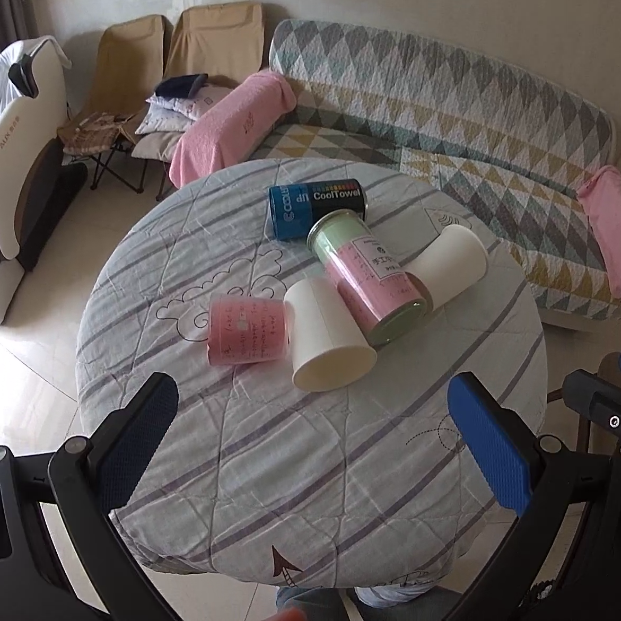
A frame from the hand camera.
> If this photo were flipped top to bottom, would the pink-and-green canister appear to the right or left of the pink cup located at (247, 331)?
right
> If the pink-and-green canister were in the middle of the frame, which direction, left or right, would the camera turn to put the pink cup located at (247, 331) there instead?
left
